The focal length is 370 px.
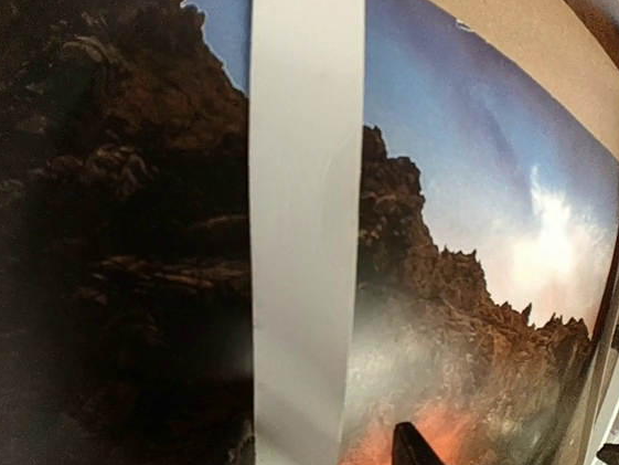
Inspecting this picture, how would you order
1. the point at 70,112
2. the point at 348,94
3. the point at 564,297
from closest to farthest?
the point at 70,112, the point at 348,94, the point at 564,297

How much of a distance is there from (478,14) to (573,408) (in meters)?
0.249

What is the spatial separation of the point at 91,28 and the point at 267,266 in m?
0.070

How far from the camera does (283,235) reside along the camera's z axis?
8.9cm

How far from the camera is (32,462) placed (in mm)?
67

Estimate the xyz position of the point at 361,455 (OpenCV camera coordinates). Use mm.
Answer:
(18, 77, 112)

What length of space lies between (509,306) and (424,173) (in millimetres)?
72

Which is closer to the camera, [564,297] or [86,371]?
[86,371]

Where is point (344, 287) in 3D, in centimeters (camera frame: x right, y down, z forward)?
(0.9, 1.5, 9.9)

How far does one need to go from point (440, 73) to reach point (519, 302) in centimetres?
9.7

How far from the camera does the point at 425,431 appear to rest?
12.4 cm

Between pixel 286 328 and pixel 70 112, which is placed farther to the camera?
pixel 286 328

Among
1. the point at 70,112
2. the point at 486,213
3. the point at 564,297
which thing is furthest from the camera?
the point at 564,297

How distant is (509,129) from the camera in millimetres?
120

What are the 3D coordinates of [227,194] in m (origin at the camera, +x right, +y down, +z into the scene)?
(-0.019, -0.009, 0.083)

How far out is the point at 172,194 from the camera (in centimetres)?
7.8

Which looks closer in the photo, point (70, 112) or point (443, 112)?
point (70, 112)

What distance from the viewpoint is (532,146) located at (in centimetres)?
12.7

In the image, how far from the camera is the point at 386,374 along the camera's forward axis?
110 millimetres

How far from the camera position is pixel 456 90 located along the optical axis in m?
0.107

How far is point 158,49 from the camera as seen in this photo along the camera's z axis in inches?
2.80

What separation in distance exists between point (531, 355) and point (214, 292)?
0.150m

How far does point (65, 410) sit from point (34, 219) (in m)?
0.047
